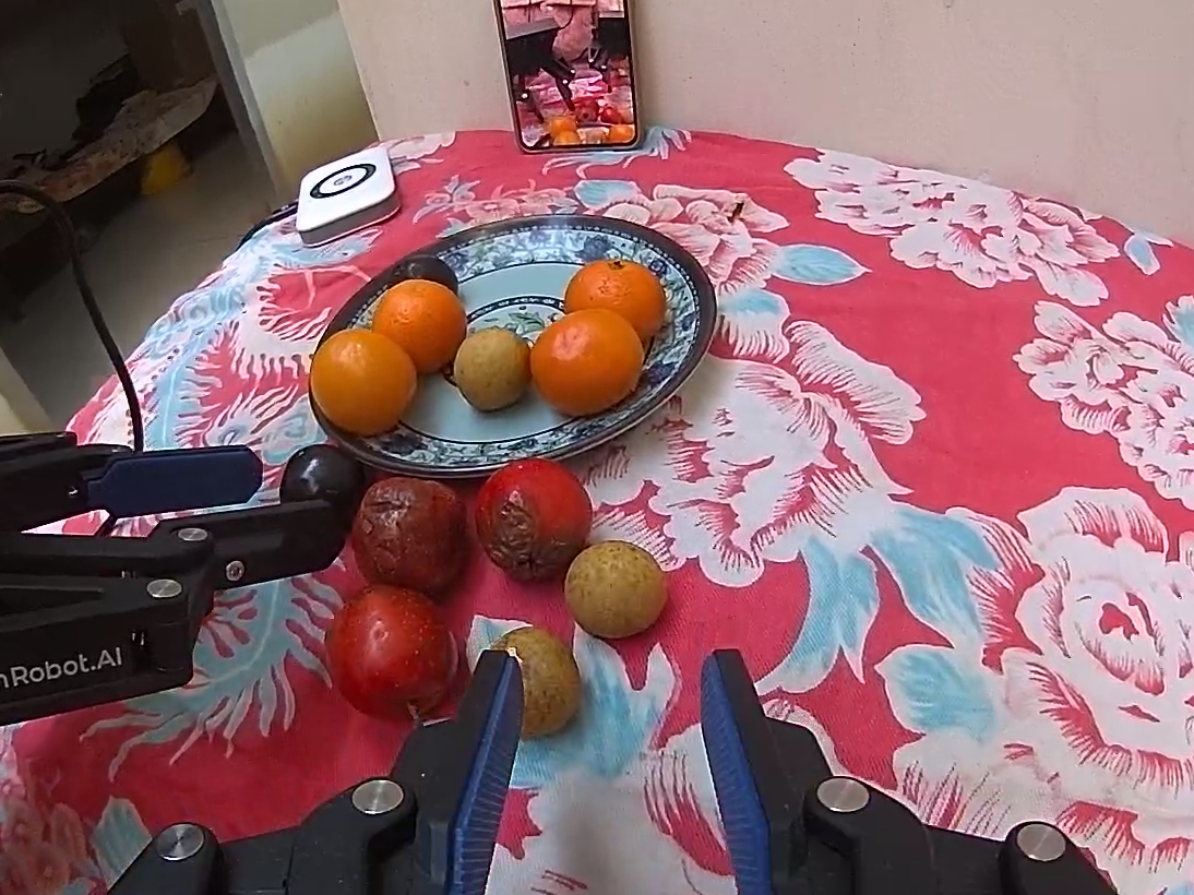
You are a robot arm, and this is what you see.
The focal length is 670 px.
**Is the floral cloth near (980, 469)'s pixel x-coordinate greater than half the image width?
1. yes
2. no**
1

**If an object sitting exactly at the photo's centre swapped places with the dark fruit near (409, 528), which way would the dark fruit near (409, 528) move, left or right?
1. left
2. right**
2

**A gripper sweeps horizontally across the image from the right edge to the left edge. Which does it pass first, the tan round fruit near (616, 588) or the dark fruit near (409, 528)?
1. the dark fruit
2. the tan round fruit**
2

**If a hand at the photo's centre retreats from the floral cloth near (980, 469), does it go left or right?
1. left
2. right**
1

